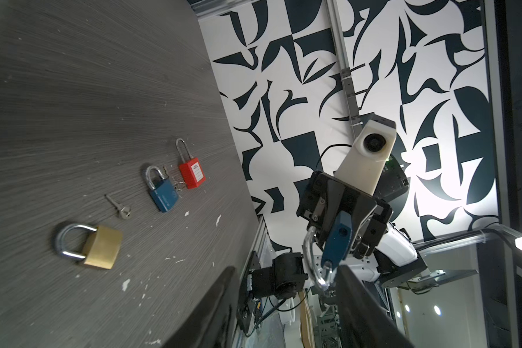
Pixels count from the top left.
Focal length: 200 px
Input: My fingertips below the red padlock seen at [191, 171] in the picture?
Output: yes
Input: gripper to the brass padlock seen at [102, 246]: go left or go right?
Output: left
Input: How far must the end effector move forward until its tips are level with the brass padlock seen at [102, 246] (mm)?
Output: 78 mm
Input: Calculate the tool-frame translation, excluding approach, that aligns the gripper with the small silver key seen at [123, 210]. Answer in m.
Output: left by 0.186 m / down by 0.058 m
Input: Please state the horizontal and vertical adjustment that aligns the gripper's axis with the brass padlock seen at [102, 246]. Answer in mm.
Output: left by 177 mm / down by 64 mm
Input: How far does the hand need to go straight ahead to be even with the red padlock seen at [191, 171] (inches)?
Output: 10.0 in
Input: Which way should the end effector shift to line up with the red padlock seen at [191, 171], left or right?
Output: left
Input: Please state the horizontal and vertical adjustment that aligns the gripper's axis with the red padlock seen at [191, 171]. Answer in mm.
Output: left by 165 mm / down by 79 mm
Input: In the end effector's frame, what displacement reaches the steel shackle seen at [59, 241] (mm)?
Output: left by 189 mm / down by 40 mm / forward by 61 mm
